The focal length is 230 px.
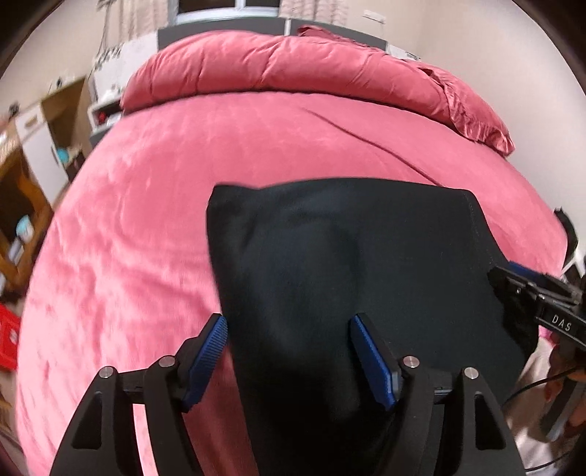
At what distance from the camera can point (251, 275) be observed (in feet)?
0.463

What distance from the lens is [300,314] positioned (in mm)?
123

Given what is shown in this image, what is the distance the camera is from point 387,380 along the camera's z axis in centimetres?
6.5

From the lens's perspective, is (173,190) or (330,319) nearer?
(330,319)

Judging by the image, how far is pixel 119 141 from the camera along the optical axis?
33.3cm

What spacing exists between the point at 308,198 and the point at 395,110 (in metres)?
0.646

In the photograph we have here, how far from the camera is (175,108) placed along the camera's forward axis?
41.2 centimetres

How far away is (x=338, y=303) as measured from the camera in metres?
0.126

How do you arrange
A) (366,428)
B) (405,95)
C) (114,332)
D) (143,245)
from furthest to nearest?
(405,95) > (143,245) > (114,332) > (366,428)

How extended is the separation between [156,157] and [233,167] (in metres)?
0.136

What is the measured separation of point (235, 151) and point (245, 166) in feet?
0.144

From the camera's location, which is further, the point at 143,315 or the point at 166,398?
the point at 143,315

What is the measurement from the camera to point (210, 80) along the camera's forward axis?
0.436m

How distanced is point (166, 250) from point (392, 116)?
2.107 ft

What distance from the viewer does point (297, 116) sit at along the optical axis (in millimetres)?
379

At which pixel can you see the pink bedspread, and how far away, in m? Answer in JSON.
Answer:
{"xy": [146, 220], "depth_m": 0.201}

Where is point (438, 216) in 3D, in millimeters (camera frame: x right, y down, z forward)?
(134, -35, 166)

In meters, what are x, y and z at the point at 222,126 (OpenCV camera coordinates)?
(-0.114, -0.224, 0.332)

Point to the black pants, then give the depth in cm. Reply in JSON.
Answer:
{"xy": [347, 263], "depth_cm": 14.1}
